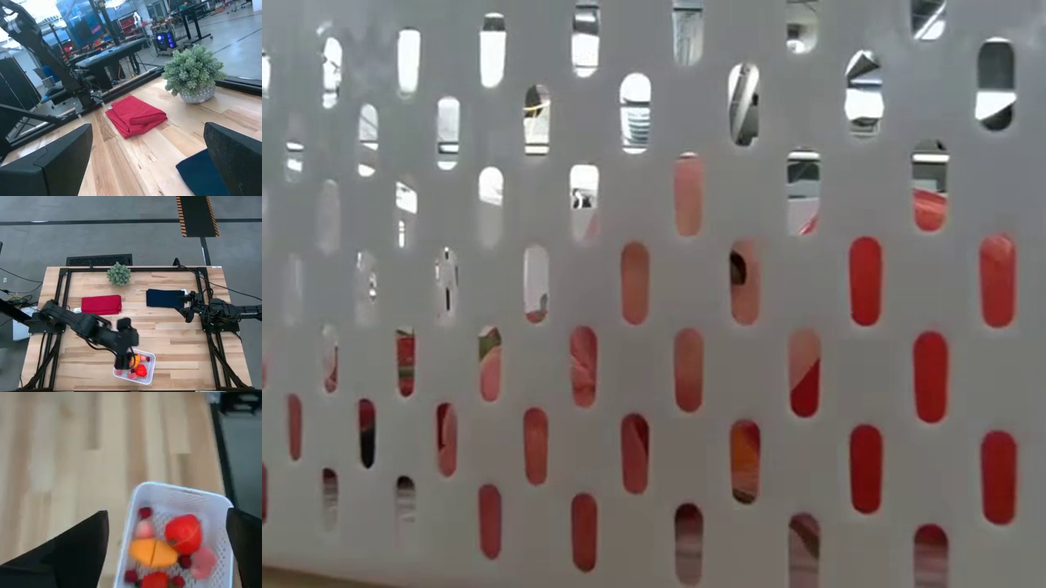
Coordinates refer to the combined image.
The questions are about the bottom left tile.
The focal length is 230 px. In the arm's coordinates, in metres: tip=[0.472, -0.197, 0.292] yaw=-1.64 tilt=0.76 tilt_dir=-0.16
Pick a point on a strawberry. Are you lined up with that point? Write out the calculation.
Strawberry: at (155, 583)
Going straight down, the gripper lands at: (138, 559)
Error right in the image ≈ 0.025 m
Error up in the image ≈ -0.033 m
Image right, in the arm's axes = (cos(yaw), sin(yaw)) = (cos(-1.64), sin(-1.64)) = (-0.069, -0.998)
Image up, in the arm's axes = (-sin(yaw), cos(yaw)) = (0.998, -0.069)
Move = error right × image right + error up × image up = 0.025 × (-0.069, -0.998) + (-0.033) × (0.998, -0.069) = (-0.035, -0.023) m
Target = tip + move = (0.472, -0.197) + (-0.035, -0.023) = (0.437, -0.220) m
Distance to move = √((-0.035)² + (-0.023)²) = 0.042 m
Lined up (within 0.02 m)? 0.042 ≥ 0.02, so no
